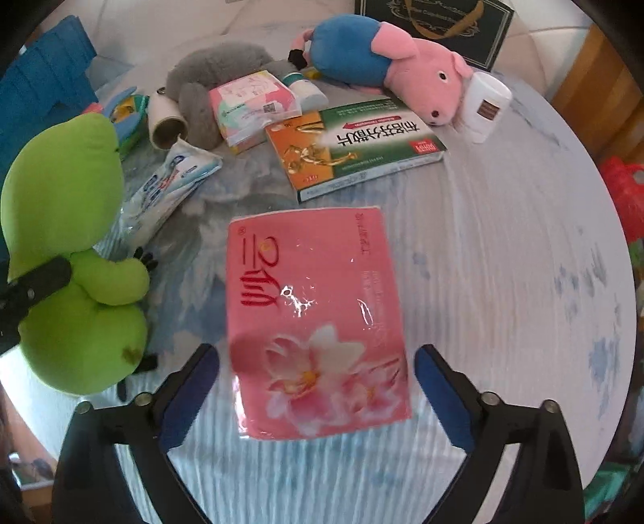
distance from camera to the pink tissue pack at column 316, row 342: 0.111 m
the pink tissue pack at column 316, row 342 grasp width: 0.084 m
